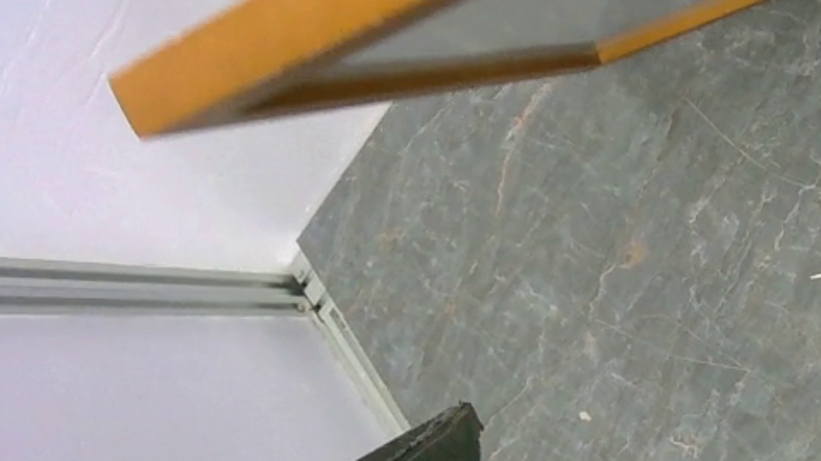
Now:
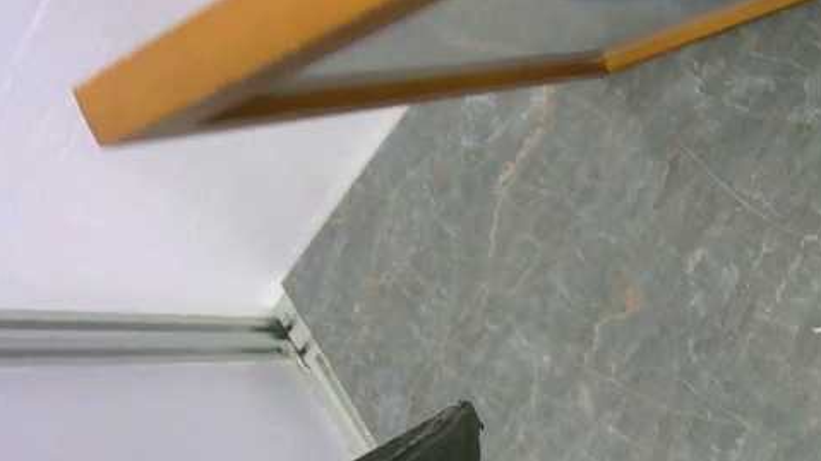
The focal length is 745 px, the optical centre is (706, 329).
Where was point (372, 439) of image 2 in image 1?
[386, 391]
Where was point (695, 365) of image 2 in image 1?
[696, 313]
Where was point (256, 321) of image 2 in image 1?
[272, 277]
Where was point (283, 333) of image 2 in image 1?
[299, 289]
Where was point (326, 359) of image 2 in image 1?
[340, 312]
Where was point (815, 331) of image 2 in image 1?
[811, 278]
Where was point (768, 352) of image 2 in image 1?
[767, 298]
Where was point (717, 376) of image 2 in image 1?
[717, 322]
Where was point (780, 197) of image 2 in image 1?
[779, 148]
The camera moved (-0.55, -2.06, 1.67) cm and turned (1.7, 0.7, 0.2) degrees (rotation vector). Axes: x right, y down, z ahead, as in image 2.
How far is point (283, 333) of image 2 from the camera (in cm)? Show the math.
Match in image 1: (299, 289)
Lens distortion: small
Without the rotation = (299, 289) rotated by (-1.7, -0.7, -0.2) degrees = (287, 312)
Disparity in y = 312 - 333 = -21 px
Pixels from centre = 312 - 329 = -17 px
Depth = (focal length · move down - pixels from centre · move ahead) / disparity = (745 · (-2.06) - (-17) · 1.67) / (-21) = (-1534.7 - (-28.39)) / (-21) = -1506.31 / (-21) = 71.7 cm
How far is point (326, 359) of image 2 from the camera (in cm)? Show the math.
Match in image 1: (340, 312)
Lens distortion: small
Without the rotation = (340, 312) rotated by (-1.7, -0.7, -0.2) degrees = (329, 335)
Disparity in y = 335 - 359 = -24 px
Pixels from centre = 335 - 329 = 6 px
Depth = (focal length · move down - pixels from centre · move ahead) / disparity = (745 · (-2.06) - 6 · 1.67) / (-24) = (-1534.7 - 10.02) / (-24) = -1544.72 / (-24) = 64.4 cm
